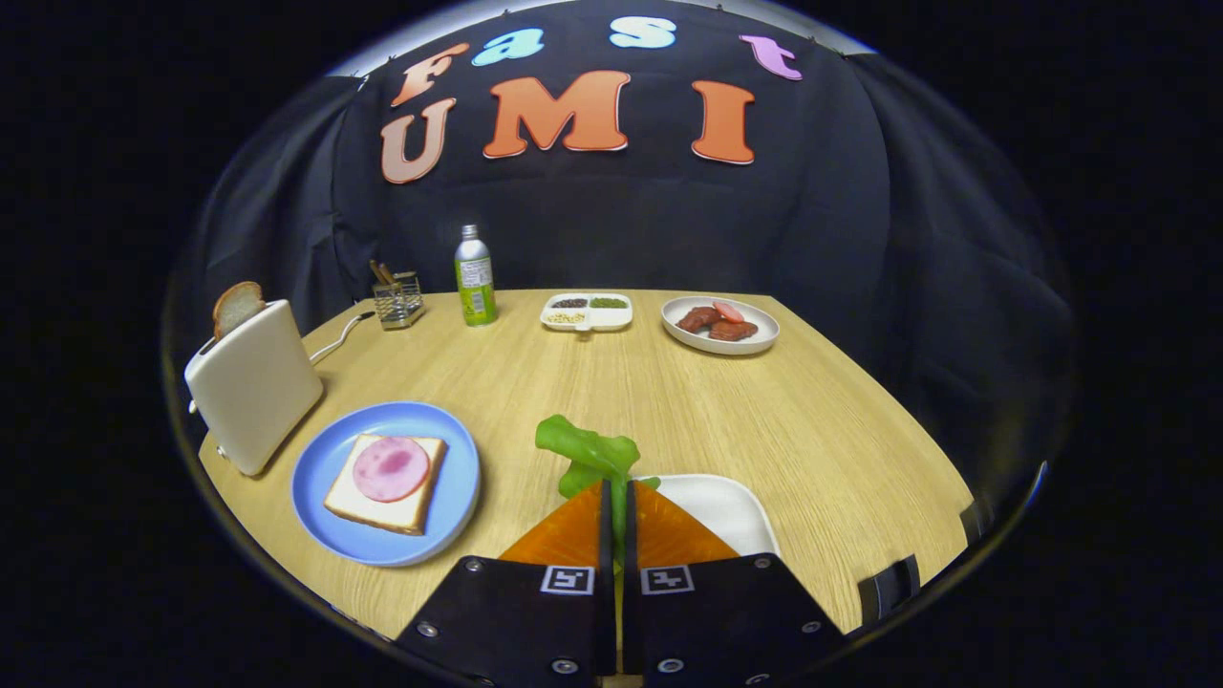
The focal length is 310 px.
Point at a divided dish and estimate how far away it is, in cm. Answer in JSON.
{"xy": [586, 312], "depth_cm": 55.6}
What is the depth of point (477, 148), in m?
0.570
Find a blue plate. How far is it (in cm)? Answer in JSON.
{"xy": [457, 478], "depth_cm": 21.8}
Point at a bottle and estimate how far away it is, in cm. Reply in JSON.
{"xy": [474, 277], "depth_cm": 47.9}
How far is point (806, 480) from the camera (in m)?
0.223
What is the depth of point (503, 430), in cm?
29.0
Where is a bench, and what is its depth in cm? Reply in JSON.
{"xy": [812, 420], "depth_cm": 30.4}
